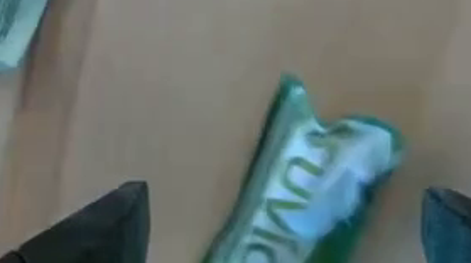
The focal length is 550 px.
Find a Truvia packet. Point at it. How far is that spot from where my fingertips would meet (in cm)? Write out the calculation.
Where the fingertips would meet: at (294, 215), depth ≈ 11.0 cm
Truvia packet: at (301, 225), depth ≈ 11.8 cm
Ahead = object depth − fingertip depth = 11.8 − 11.0 = 0.8 cm
Right of the fingertips ≈ 0.2 cm
Down from the fingertips ≈ 0.4 cm
Distance = √(ahead² + right² + down²) = √(0.8² + 0.2² + 0.4²) = 0.9 cm
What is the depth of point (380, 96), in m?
0.116
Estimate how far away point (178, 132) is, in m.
0.120
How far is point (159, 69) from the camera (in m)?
0.119
